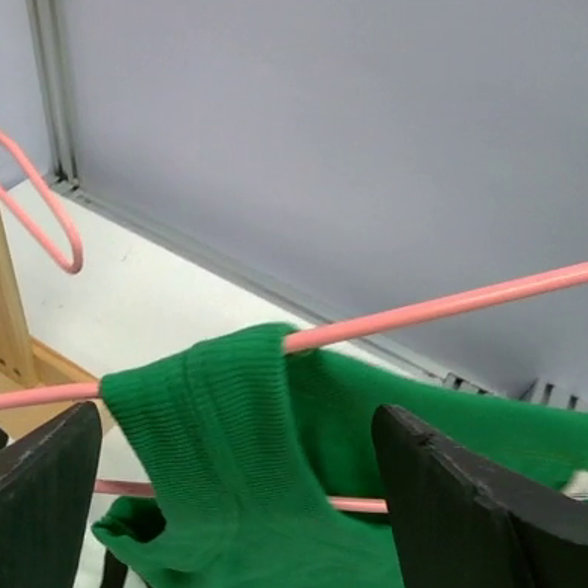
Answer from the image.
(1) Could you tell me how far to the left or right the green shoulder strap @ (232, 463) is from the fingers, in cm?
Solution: About 0.3 centimetres left, I think.
